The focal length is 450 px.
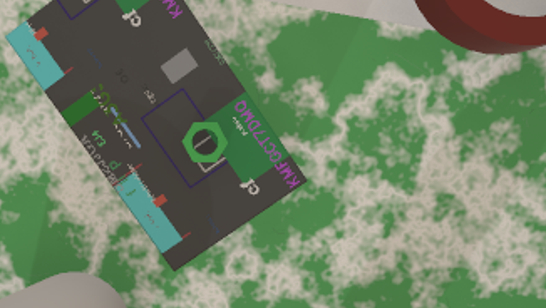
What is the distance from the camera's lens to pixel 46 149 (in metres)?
0.236

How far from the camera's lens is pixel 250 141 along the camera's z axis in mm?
192

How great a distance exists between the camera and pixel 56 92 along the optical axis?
0.180 metres

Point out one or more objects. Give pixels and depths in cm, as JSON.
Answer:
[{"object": "nut", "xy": [205, 156], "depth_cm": 18.1}, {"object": "box", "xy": [149, 101], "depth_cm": 18.6}]

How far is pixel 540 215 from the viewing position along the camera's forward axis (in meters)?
0.273

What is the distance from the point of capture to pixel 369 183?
0.260m

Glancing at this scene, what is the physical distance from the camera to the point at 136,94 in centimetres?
18.5
